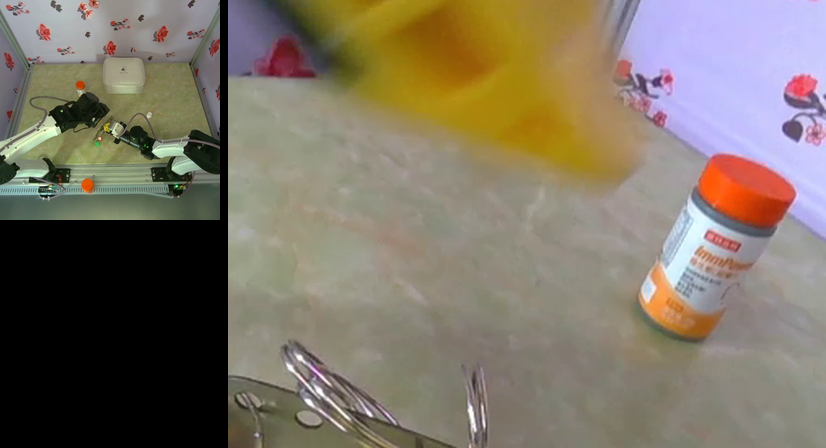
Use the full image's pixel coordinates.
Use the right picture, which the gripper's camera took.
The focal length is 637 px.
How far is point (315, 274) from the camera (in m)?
0.36
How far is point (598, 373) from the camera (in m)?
0.35
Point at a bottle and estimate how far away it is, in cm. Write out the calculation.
Position in the image: (712, 248)
Edges: (662, 327), (759, 165)
Span in the image = sqrt((759 - 662)^2 + (327 - 165)^2) = 189 px
Physical span ≈ 11.3 cm
Distance from the camera = focal length * physical span / span in the image = 637 * 11.3 / 189 = 38.1 cm
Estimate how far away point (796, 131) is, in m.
0.64
